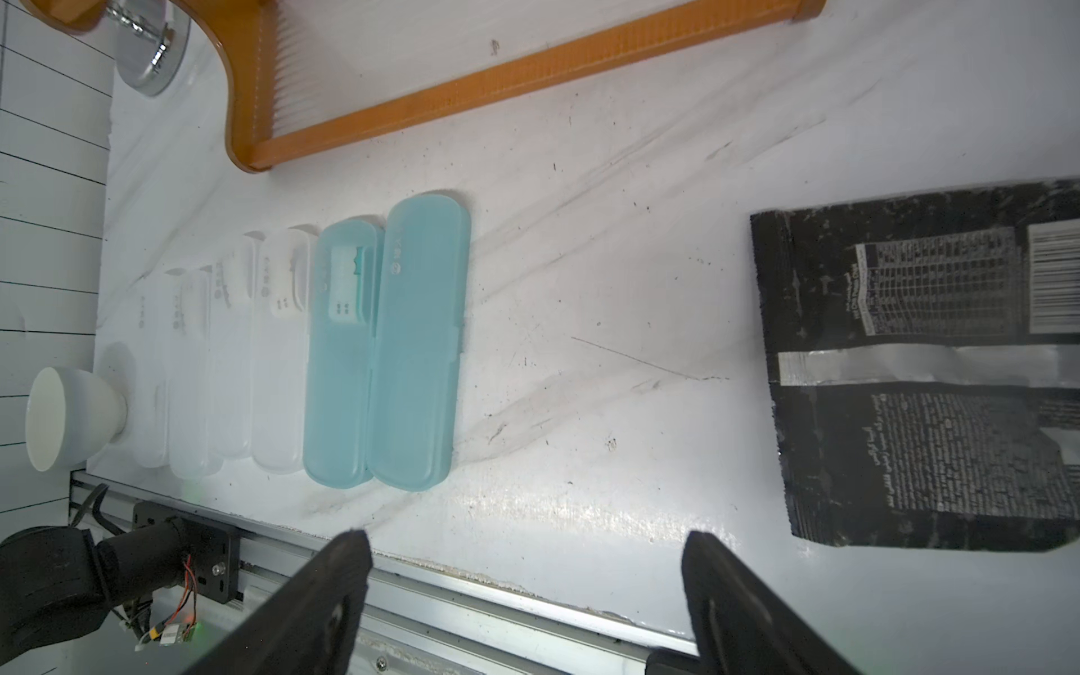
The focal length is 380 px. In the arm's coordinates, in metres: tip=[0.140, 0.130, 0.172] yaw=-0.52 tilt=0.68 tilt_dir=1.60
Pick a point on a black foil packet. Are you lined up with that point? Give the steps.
Black foil packet: pixel (923, 374)
Where the gripper would land if lowered straight down: (629, 448)
Error right in the picture ≈ 0.139 m
Error up in the picture ≈ 0.044 m
Picture right, in the arm's axes = (cos(yaw), sin(yaw)) = (cos(-0.52), sin(-0.52)) = (0.868, -0.497)
Picture up, in the arm's axes = (-sin(yaw), cos(yaw)) = (0.497, 0.868)
Move = error right * picture right + error up * picture up = 0.139 * (0.868, -0.497) + 0.044 * (0.497, 0.868) = (0.143, -0.031) m
Goal = tip + move = (0.140, 0.130) + (0.143, -0.031) = (0.283, 0.099) m
Distance to move = sqrt(0.143^2 + (-0.031)^2) = 0.146 m
Lined up (within 0.02 m)? 0.146 >= 0.02, so no
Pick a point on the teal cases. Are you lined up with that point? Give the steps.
Teal cases: pixel (409, 350)
Where the gripper would land if lowered straight down: (629, 448)
Error right in the picture ≈ -0.164 m
Error up in the picture ≈ 0.062 m
Picture right, in the arm's axes = (cos(yaw), sin(yaw)) = (cos(-0.52), sin(-0.52)) = (0.868, -0.497)
Picture up, in the arm's axes = (-sin(yaw), cos(yaw)) = (0.497, 0.868)
Move = error right * picture right + error up * picture up = -0.164 * (0.868, -0.497) + 0.062 * (0.497, 0.868) = (-0.112, 0.135) m
Goal = tip + move = (0.140, 0.130) + (-0.112, 0.135) = (0.028, 0.265) m
Distance to move = sqrt((-0.112)^2 + 0.135^2) = 0.175 m
Lined up (within 0.02 m)? 0.175 >= 0.02, so no
